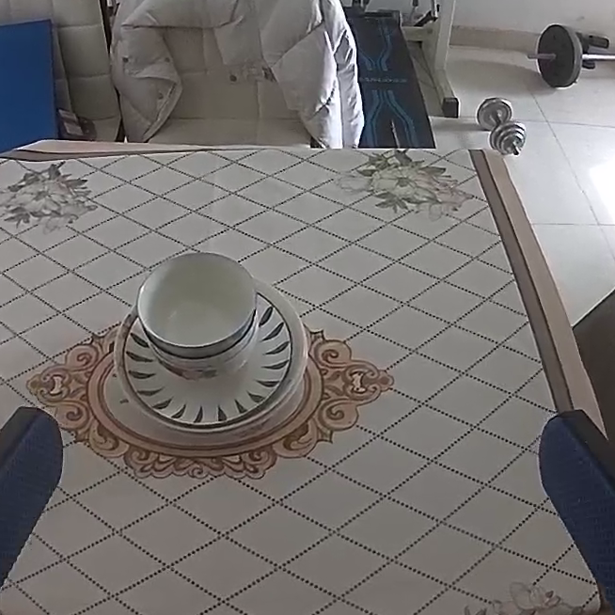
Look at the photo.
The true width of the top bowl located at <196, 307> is 115 millimeters.
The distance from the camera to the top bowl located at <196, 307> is 553 millimeters.
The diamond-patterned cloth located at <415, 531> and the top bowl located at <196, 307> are 308 millimeters apart.
